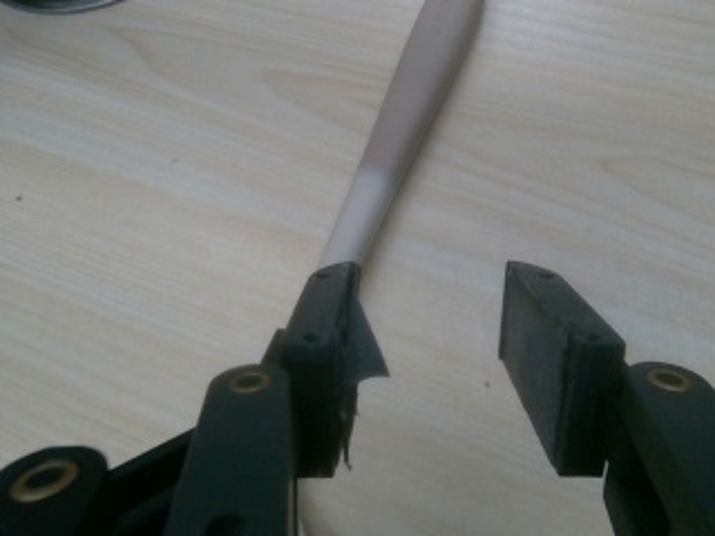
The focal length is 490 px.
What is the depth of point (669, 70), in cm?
19.1
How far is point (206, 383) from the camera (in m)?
0.173
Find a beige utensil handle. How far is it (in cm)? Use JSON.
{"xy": [405, 106], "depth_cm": 18.5}
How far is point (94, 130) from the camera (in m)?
0.212
